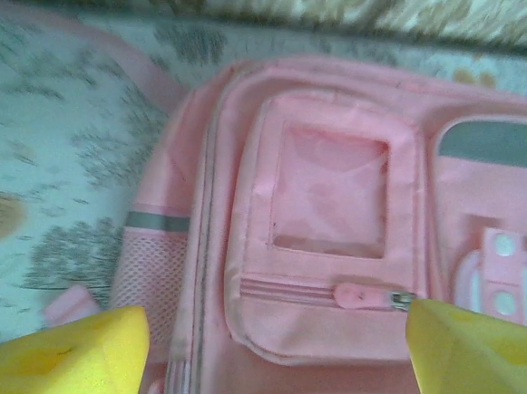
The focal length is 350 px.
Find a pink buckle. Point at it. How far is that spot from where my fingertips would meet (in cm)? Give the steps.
Where the fingertips would meet: pixel (277, 320), depth ≈ 9.4 cm
Pink buckle: pixel (502, 247), depth ≈ 20.6 cm
Ahead = object depth − fingertip depth = 20.6 − 9.4 = 11.2 cm
Right of the fingertips ≈ 13.5 cm
Down from the fingertips ≈ -0.1 cm
Distance = √(ahead² + right² + down²) = √(11.2² + 13.5² + (-0.1)²) = 17.5 cm
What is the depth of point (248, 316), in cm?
18.9
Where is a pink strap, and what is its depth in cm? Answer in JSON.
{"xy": [157, 86], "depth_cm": 26.7}
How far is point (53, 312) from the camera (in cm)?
20.7
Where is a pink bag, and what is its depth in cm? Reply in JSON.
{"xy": [320, 191], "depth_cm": 21.9}
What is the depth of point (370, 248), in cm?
21.6
